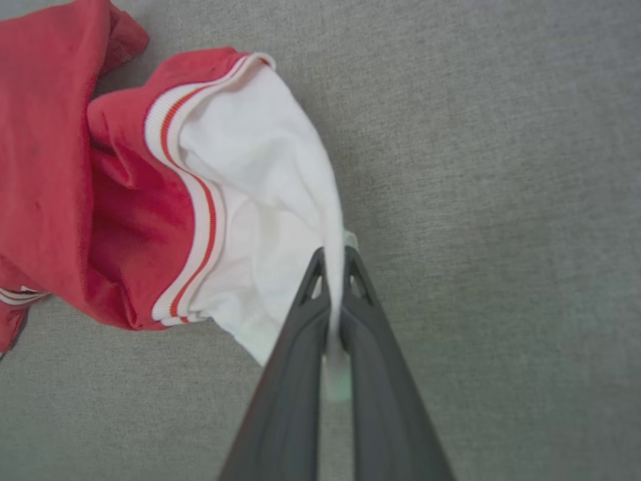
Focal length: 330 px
Let me know the depth of point x=593, y=162. [mm] -> 122mm
Is the camera more than 82mm away from point x=507, y=42? Reply YES or NO. -> YES
Need depth of point x=201, y=101 from the camera. [mm] -> 119mm
In this picture, how far from the camera is point x=18, y=413, in mm? -> 214mm
What's the depth to point x=109, y=137, in mm? -> 139mm
Please tell me the depth of point x=125, y=342 as seen from the camera. [mm] -> 184mm
I want to know how far point x=633, y=109 is from point x=109, y=137. [mm] -> 215mm
